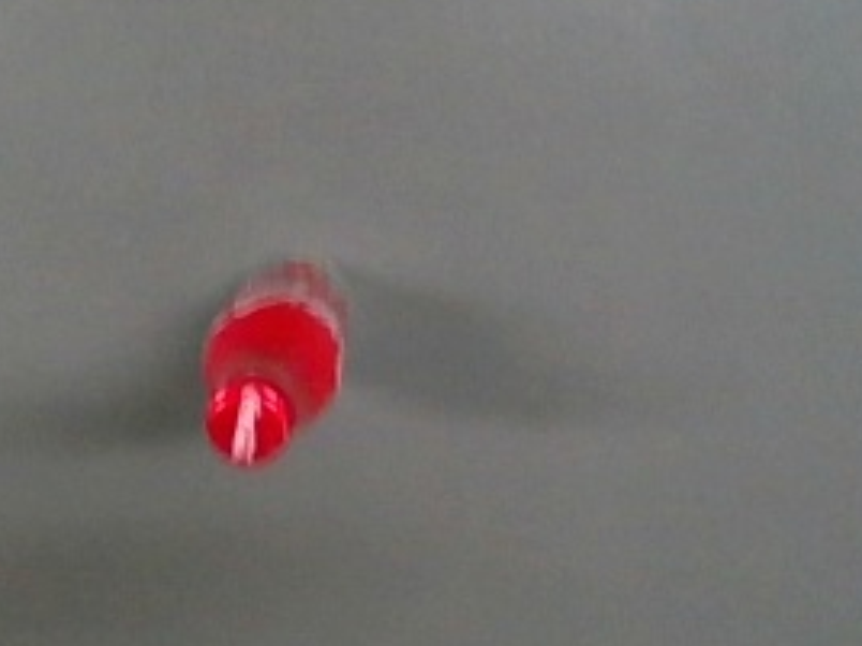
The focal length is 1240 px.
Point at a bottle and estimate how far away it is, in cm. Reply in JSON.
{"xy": [271, 345], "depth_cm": 42.4}
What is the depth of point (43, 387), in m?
0.579
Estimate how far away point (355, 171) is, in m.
0.555
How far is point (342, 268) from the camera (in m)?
0.564
